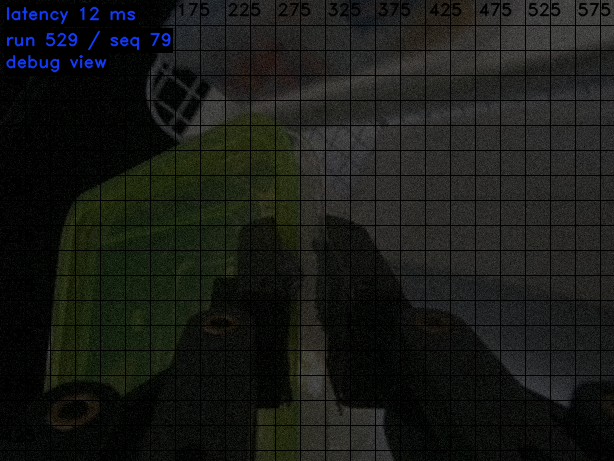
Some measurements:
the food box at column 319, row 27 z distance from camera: 16.5 centimeters
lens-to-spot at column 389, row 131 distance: 48.7 centimeters
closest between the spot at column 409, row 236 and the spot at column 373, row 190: the spot at column 409, row 236
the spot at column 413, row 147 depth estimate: 44.5 centimeters
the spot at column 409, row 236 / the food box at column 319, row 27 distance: 25.4 centimeters
